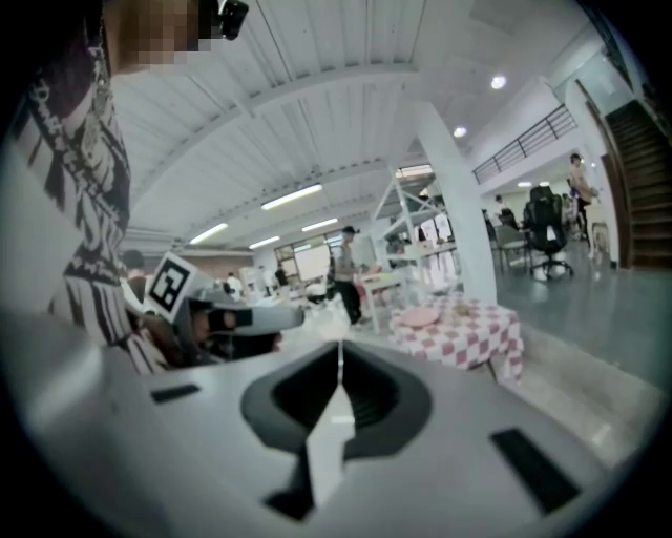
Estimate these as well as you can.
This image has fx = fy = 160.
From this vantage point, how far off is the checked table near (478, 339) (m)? 0.6
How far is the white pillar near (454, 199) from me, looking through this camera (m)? 1.2
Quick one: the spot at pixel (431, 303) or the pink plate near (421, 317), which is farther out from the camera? spot at pixel (431, 303)
